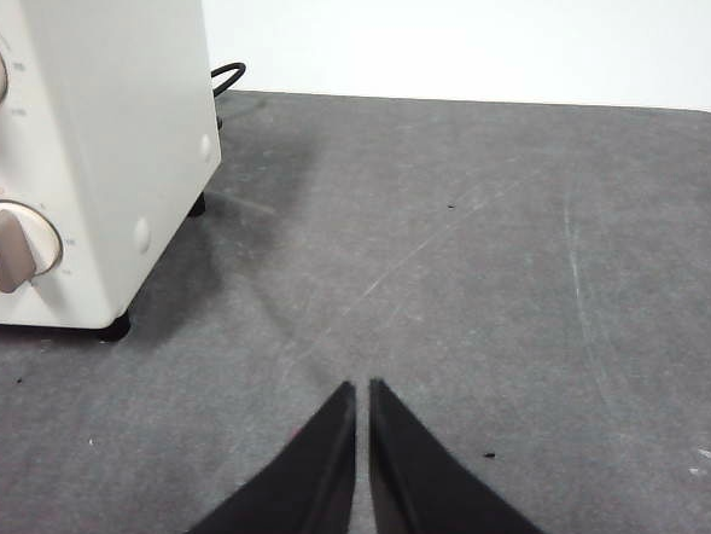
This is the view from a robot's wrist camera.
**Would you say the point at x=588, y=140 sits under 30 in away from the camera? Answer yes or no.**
Yes.

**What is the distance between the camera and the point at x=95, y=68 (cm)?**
Estimated at 23.4 cm.

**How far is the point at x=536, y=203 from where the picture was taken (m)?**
Close to 0.447 m.

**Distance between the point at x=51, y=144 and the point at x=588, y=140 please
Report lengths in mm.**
The distance is about 514 mm.

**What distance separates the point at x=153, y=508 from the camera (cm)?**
The depth is 21.9 cm.

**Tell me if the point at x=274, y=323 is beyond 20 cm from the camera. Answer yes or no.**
Yes.

